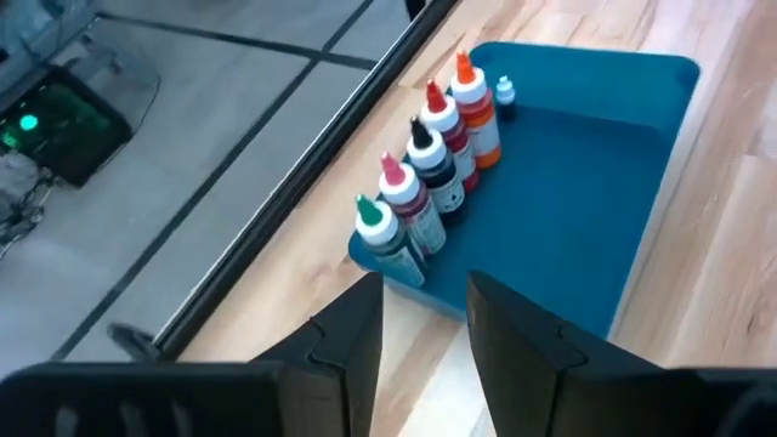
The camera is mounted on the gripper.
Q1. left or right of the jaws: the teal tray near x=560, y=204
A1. right

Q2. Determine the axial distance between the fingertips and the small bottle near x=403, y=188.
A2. 17.5 cm

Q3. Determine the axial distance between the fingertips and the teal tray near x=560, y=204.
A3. 22.9 cm

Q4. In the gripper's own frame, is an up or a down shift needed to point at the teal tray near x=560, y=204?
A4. down

